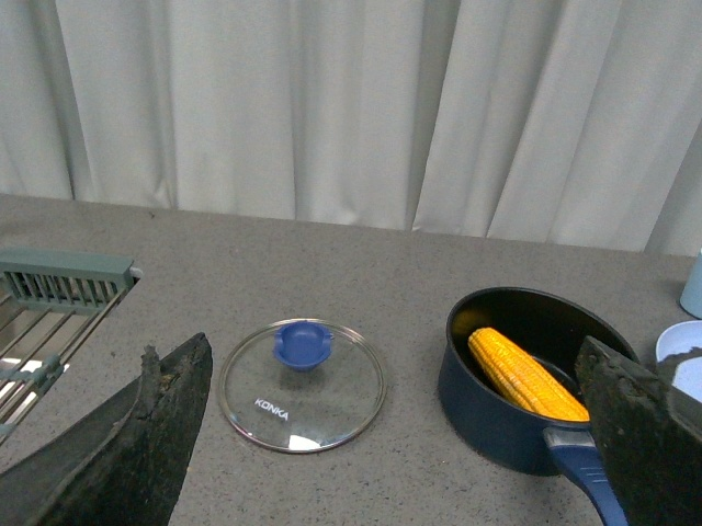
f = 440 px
Operator: Checking: how far is the grey dish rack from my camera right now in cm? A rough figure will do. Answer in a sentence.
Robot: The grey dish rack sits 63 cm from the camera.
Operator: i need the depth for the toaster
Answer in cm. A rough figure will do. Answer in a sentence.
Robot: I can't find the toaster in this picture.
Operator: The lid: more than 92 cm from the lens or not?
Robot: Nope
